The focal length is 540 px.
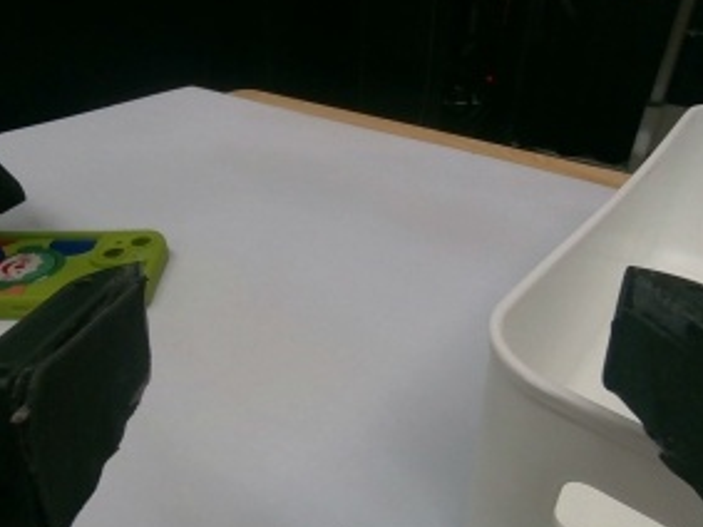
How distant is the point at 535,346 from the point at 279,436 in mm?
106

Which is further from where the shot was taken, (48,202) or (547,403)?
(48,202)

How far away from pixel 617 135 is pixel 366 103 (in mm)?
773

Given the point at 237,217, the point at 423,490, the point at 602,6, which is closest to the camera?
the point at 423,490

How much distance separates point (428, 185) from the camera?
435 millimetres

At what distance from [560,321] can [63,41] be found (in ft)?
4.10

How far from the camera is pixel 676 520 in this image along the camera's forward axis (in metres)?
0.11

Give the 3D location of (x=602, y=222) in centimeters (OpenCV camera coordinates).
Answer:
(8.4, -1.4, 18.5)

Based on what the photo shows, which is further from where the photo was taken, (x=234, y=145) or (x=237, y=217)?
(x=234, y=145)

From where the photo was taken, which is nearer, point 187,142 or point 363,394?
point 363,394

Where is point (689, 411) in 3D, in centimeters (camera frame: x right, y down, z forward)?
(4.7, 2.1, 7.7)

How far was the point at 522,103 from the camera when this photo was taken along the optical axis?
165.7cm

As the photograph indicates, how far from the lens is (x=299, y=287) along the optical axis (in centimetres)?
30.6

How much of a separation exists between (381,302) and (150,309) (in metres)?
0.12

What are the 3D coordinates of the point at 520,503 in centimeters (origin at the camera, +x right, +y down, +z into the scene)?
(4.1, 5.8, 13.3)

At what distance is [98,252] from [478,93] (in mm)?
1921

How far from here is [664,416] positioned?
82mm

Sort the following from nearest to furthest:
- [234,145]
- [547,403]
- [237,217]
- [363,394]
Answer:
1. [547,403]
2. [363,394]
3. [237,217]
4. [234,145]

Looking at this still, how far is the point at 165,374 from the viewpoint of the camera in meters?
0.24

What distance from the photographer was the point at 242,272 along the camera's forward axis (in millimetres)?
318

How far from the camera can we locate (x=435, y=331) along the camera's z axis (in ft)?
0.91

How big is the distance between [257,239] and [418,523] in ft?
0.70

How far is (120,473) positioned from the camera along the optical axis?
200 millimetres
